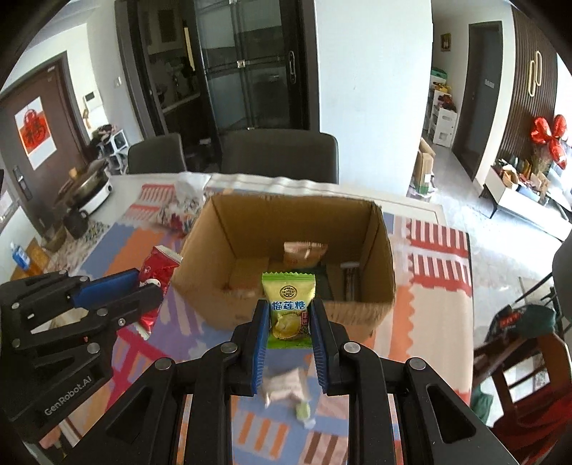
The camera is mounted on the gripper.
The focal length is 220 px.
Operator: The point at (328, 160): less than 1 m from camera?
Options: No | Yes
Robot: Yes
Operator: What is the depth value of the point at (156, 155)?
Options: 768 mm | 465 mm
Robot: 768 mm
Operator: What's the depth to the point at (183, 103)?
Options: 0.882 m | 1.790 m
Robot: 1.790 m
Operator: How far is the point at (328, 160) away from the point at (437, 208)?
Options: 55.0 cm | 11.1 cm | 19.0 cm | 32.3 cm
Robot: 32.3 cm
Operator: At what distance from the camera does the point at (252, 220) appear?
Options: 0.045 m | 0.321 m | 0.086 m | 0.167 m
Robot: 0.321 m
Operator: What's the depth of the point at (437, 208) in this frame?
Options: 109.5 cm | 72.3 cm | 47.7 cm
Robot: 47.7 cm
